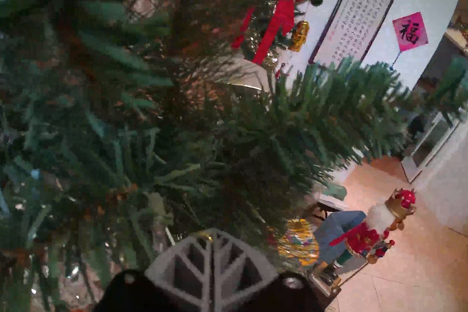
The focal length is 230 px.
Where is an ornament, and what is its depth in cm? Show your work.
Pixel: (299, 36)
Edges: (294, 51), (304, 20)
Apparent size = sqrt((304 - 294)^2 + (51 - 20)^2) = 33 px
Physical size ≈ 12.4 cm
Distance from the camera = focal length * physical size / apparent size = 230 * 12.4 / 33 = 86.4 cm
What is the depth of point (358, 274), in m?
1.637
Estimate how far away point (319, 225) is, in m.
1.834
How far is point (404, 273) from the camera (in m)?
1.779
